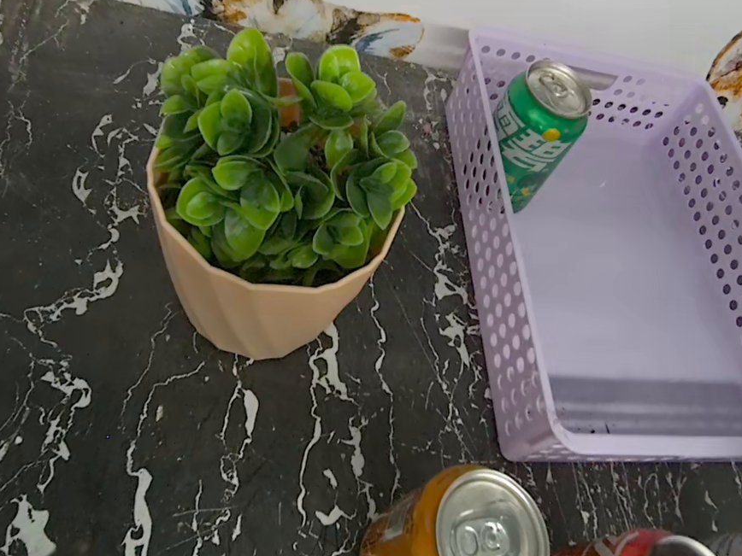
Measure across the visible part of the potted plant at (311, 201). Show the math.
Actual span ≈ 13.0 cm
Edges: (149, 180), (402, 213)
Span in the image = √((402 - 149)² + (213 - 180)²) = 255 px
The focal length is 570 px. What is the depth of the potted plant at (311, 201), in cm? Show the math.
Depth = focal length × actual span / span in the image = 570 × 13.0 / 255 = 29.1 cm
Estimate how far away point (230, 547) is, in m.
0.322
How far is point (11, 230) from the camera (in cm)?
38.1
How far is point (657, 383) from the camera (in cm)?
45.7
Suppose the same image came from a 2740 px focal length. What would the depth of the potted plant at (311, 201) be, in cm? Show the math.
Depth = focal length × actual span / span in the image = 2740 × 13.0 / 255 = 139.7 cm
